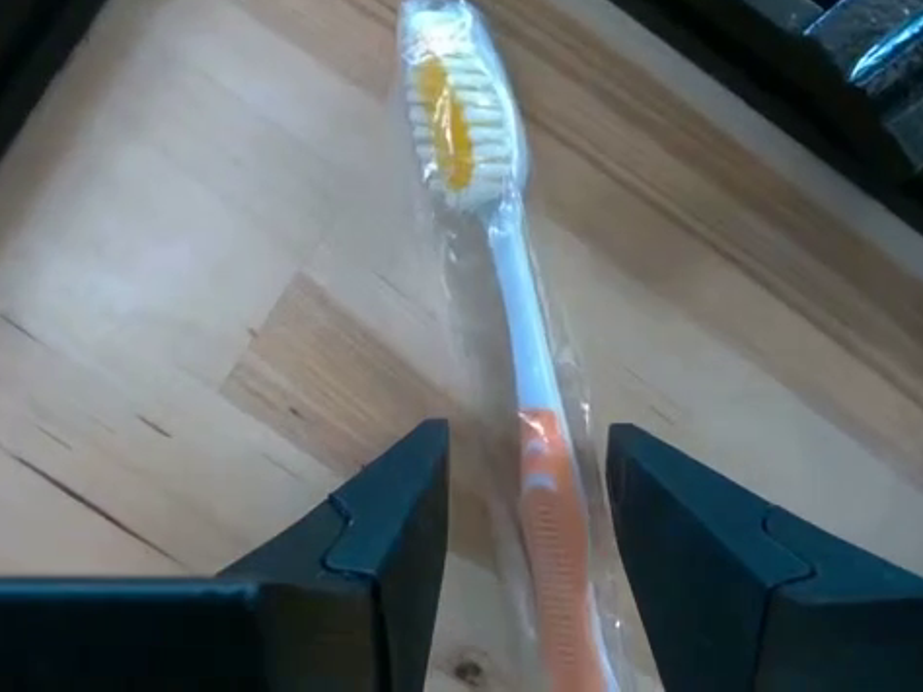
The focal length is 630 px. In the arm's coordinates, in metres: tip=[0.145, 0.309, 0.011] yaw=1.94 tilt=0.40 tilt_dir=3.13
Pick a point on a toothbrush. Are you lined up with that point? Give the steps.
Toothbrush: at (520, 361)
Going straight down, the gripper lands at: (526, 457)
Error right in the picture ≈ -0.003 m
Error up in the picture ≈ 0.017 m
Picture right, in the arm's axes = (cos(yaw), sin(yaw)) = (cos(1.94), sin(1.94)) = (-0.361, 0.933)
Picture up, in the arm's axes = (-sin(yaw), cos(yaw)) = (-0.933, -0.361)
Move = error right * picture right + error up * picture up = -0.003 * (-0.361, 0.933) + 0.017 * (-0.933, -0.361) = (-0.015, -0.009) m
Goal = tip + move = (0.145, 0.309) + (-0.015, -0.009) = (0.130, 0.300) m
Distance to move = sqrt((-0.015)^2 + (-0.009)^2) = 0.017 m
Lined up (within 0.02 m)? 0.017 < 0.02, so yes
